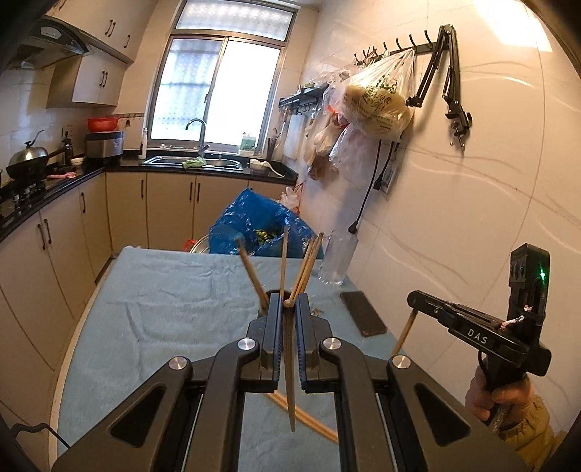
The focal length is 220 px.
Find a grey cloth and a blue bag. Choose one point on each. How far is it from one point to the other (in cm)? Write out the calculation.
Grey cloth: pixel (160, 305), depth ≈ 40.7 cm
Blue bag: pixel (253, 212), depth ≈ 91.5 cm
Difference in the image plane ≈ 28.9 cm
Depth difference = 91.5 - 40.7 = 50.8 cm
Distance = √(difference in the image plane² + depth difference²) = √(28.9² + 50.8²) = 58.4 cm
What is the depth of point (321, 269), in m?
0.65
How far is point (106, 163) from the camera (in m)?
1.11
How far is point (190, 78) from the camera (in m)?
1.50
